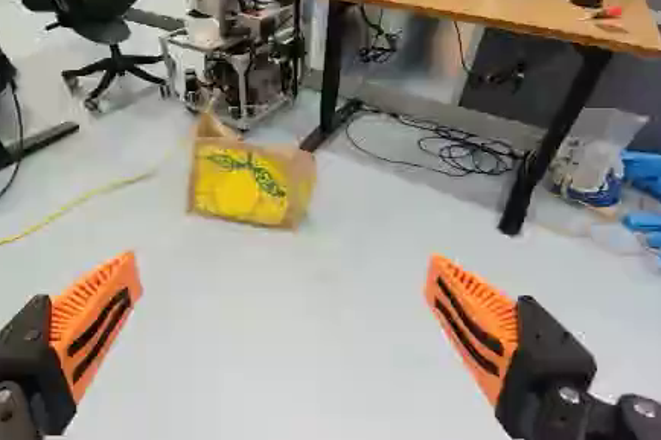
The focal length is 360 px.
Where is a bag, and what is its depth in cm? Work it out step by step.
Pixel: (249, 186)
Endpoints: (192, 161), (314, 186)
Size in the image = sqrt((314 - 192)^2 + (186 - 161)^2) = 125 px
Real size ≈ 43.6 cm
Distance = focal length * real size / size in the image = 360 * 43.6 / 125 = 125.6 cm
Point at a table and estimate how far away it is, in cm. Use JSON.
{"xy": [491, 0], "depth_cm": 110.6}
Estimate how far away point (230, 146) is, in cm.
124.9
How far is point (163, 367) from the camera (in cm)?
96.1
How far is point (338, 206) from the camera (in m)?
1.43
